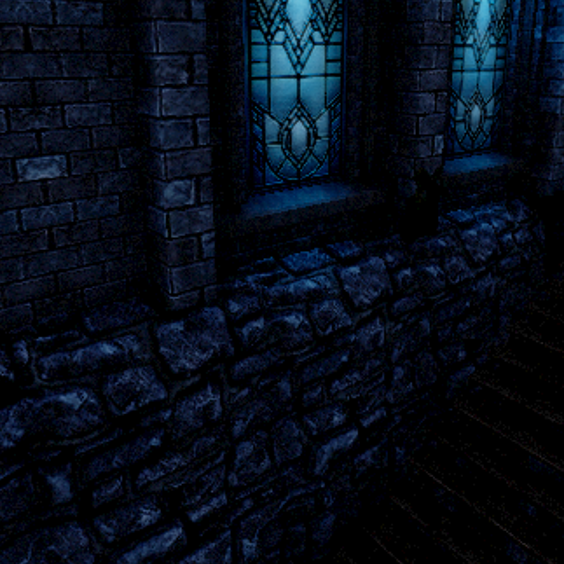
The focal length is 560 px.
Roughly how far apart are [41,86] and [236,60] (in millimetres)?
1683

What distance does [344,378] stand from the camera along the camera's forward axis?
19.7ft

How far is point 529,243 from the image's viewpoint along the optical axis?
7.92m

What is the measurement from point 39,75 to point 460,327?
17.8 ft

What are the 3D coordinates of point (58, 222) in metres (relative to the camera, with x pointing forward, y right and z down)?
(4.41, -1.75, -0.48)

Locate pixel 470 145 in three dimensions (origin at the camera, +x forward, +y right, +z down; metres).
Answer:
(7.32, 2.57, -1.85)

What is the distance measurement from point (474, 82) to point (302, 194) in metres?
3.12

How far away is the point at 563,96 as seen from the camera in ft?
24.4

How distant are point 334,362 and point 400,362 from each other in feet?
3.79

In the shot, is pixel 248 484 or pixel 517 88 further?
pixel 517 88

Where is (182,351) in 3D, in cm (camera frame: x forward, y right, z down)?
(483, -82, 56)

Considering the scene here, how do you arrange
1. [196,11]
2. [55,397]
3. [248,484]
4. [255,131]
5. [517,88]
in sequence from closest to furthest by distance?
[196,11], [55,397], [255,131], [248,484], [517,88]

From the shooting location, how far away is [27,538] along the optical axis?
4.53 meters

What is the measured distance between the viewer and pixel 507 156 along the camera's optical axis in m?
7.69

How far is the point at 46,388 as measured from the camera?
4376mm

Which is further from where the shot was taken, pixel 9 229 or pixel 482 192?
pixel 482 192

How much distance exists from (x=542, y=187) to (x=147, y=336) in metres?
6.22

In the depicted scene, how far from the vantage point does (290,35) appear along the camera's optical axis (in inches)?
202

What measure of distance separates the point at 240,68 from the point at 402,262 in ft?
9.64

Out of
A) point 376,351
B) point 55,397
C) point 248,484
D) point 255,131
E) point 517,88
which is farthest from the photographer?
point 517,88

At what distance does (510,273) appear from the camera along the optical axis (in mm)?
7637

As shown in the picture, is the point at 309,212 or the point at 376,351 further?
the point at 376,351

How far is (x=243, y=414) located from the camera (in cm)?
532
